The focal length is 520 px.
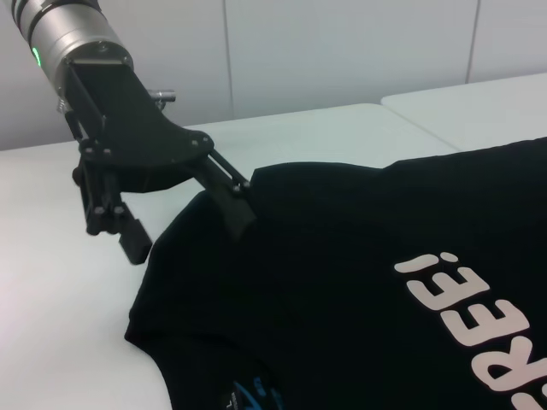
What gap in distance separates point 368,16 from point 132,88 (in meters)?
0.527

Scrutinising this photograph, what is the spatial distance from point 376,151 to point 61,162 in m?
0.374

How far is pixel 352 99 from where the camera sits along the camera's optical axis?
2.693ft

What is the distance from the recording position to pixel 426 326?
0.354 m

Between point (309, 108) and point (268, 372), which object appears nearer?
point (268, 372)

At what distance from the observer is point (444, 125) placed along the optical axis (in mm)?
688

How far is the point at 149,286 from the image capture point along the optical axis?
0.398 metres

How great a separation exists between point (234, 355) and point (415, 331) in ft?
0.400

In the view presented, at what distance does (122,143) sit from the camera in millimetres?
303

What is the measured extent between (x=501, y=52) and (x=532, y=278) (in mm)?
572

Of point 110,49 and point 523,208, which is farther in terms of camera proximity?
point 523,208

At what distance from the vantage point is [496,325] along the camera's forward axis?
0.354 metres

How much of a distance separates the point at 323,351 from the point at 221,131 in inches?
16.69

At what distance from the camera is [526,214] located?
0.476m

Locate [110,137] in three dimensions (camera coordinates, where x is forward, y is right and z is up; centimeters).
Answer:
(30.2, -9.7, 4.0)

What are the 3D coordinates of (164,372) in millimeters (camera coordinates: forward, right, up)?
(327, -71, -104)

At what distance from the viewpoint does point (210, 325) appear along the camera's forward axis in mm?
358

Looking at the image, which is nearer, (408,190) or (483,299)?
(483,299)

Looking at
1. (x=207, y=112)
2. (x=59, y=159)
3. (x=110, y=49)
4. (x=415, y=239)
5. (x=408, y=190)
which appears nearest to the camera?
(x=110, y=49)

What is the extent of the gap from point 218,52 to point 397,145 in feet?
0.966

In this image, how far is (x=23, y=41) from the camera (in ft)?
2.238

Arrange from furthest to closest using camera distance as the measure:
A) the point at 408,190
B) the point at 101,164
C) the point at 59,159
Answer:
the point at 59,159 → the point at 408,190 → the point at 101,164

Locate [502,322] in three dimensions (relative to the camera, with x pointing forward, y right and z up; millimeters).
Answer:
(356, 153, -79)
